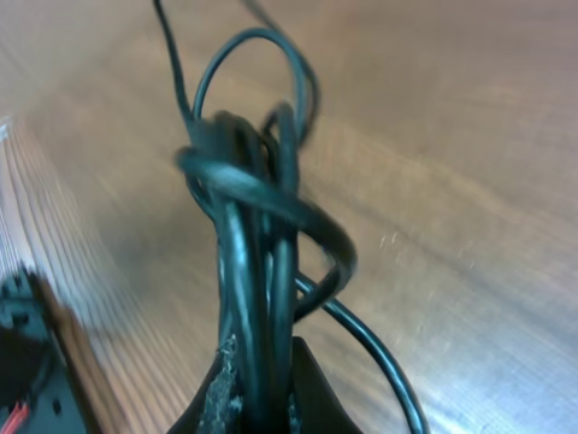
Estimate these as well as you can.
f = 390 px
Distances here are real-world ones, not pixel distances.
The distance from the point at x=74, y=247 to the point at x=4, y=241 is 5.3 in.
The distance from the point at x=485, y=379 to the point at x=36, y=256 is 19.5 in.
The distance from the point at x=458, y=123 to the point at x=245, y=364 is 15.0 in.
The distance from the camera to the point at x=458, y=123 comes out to 15.3 in.
